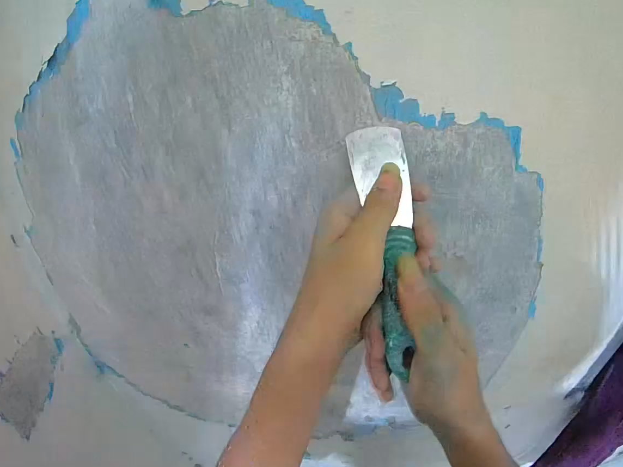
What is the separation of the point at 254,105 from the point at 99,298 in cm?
34.3

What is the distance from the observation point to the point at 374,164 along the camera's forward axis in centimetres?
23.0

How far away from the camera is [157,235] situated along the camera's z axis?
1.031ft

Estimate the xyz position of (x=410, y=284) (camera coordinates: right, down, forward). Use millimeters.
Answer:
(61, 31, 199)

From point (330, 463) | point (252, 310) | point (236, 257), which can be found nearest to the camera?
point (236, 257)

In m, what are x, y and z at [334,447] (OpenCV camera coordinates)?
(0.038, 0.431, 0.579)

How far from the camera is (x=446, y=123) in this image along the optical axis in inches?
8.84

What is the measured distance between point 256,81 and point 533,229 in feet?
0.880

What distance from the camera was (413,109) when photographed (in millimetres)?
223

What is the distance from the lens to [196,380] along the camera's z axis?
478mm

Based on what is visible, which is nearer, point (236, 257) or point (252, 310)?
point (236, 257)

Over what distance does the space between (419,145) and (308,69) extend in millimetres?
99

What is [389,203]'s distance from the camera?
0.214 metres

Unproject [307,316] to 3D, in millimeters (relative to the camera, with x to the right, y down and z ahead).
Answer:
(-3, 52, 204)

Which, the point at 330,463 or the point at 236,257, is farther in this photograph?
the point at 330,463

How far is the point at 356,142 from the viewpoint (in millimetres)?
234

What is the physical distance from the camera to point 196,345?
1.357 feet

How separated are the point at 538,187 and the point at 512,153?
0.140ft

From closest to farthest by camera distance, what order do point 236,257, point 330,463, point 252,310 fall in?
point 236,257 < point 252,310 < point 330,463

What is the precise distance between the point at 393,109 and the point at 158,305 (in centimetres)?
34.0

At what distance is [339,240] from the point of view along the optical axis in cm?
20.2

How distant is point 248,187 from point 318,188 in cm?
5.8
